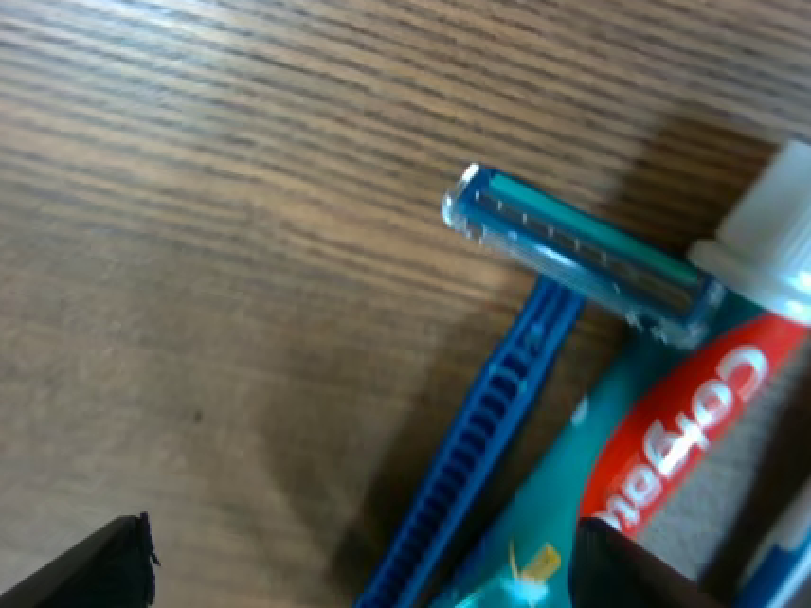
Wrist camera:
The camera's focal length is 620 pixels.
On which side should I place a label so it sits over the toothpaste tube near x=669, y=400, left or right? Right
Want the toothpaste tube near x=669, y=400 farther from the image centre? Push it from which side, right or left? Left
